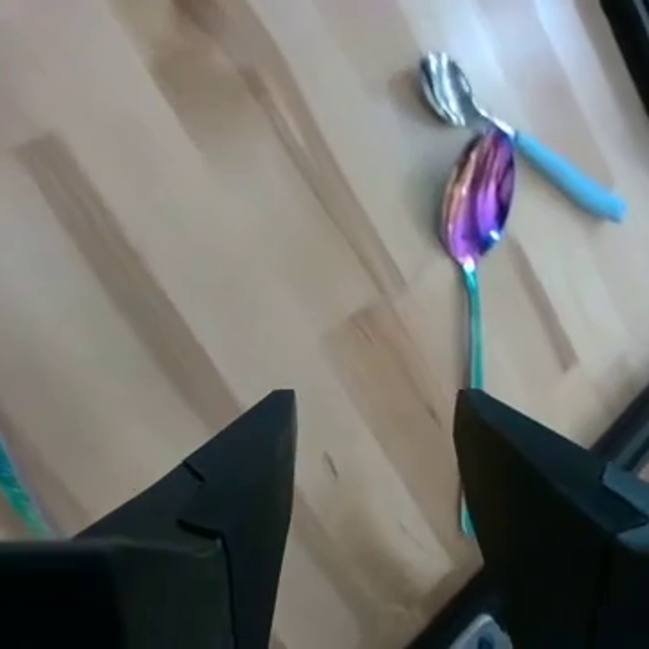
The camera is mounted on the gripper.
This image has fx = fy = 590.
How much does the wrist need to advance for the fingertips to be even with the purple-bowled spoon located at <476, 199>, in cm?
Close to 19.9 cm.
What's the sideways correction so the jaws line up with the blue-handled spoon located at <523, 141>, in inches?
3.6 in right, approximately.
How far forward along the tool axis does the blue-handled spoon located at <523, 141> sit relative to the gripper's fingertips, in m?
About 0.237 m.
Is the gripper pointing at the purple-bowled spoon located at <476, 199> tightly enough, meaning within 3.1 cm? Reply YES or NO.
NO
